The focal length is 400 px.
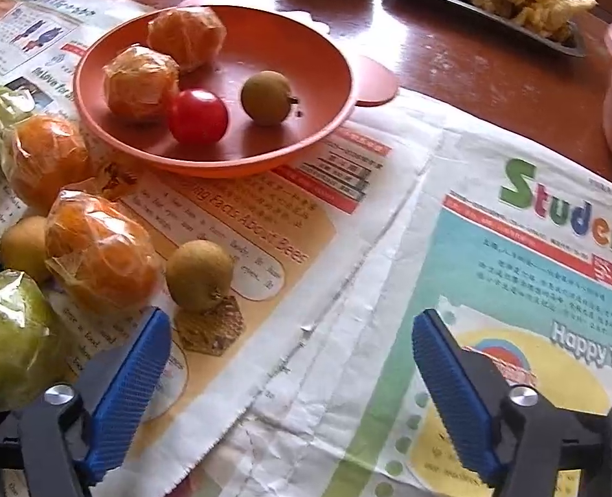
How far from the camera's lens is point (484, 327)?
5.57 inches

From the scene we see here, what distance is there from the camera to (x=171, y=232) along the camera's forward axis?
15.3cm

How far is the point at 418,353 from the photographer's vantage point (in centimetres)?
11.5

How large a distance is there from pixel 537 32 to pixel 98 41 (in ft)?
1.153

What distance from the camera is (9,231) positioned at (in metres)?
0.121

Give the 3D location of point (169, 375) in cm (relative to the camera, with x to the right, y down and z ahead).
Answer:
(-4.5, 4.3, 12.3)

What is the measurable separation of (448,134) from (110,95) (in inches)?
6.79

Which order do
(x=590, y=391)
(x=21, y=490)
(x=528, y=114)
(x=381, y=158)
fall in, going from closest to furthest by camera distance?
(x=21, y=490) → (x=590, y=391) → (x=381, y=158) → (x=528, y=114)

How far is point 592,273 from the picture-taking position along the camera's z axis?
6.19 inches

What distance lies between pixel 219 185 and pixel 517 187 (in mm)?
144

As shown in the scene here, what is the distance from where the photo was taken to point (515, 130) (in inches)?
8.33

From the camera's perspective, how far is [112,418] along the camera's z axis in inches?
2.89

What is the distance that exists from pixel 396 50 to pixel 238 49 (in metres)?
0.110

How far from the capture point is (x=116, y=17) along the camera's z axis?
0.797 ft

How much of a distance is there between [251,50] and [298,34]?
0.031 metres

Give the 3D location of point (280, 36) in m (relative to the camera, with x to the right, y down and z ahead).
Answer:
(-0.014, -0.125, 0.211)

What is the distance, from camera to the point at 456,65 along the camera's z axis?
0.808 ft

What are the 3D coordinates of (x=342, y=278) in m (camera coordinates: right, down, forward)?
(0.014, 0.011, 0.148)

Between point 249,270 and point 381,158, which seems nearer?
point 249,270

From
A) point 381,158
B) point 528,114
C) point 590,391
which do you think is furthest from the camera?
point 528,114

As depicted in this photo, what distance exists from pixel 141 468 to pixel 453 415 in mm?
93

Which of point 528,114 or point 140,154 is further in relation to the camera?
point 528,114

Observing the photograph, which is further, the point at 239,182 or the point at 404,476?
the point at 239,182
